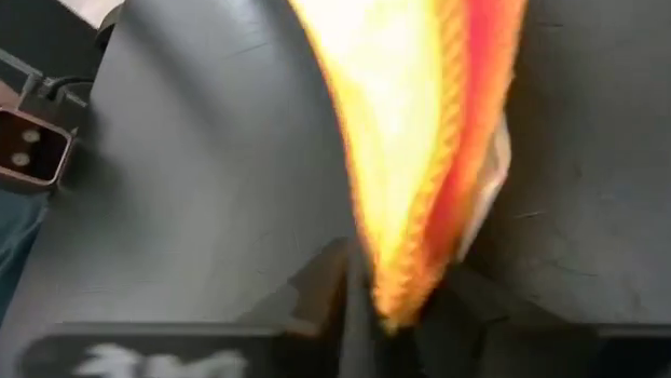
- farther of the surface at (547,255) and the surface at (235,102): the surface at (235,102)
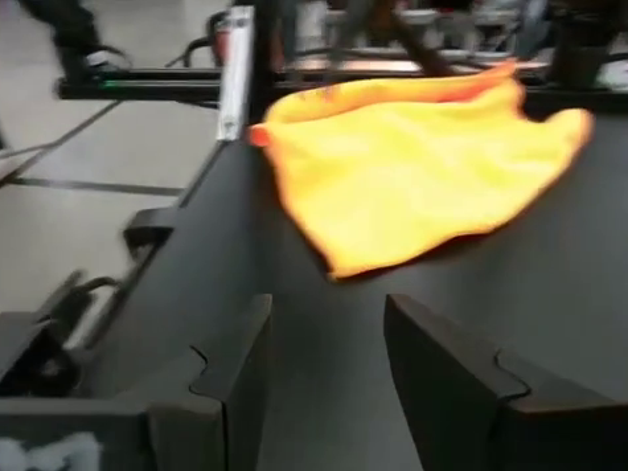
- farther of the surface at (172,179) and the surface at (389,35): the surface at (172,179)
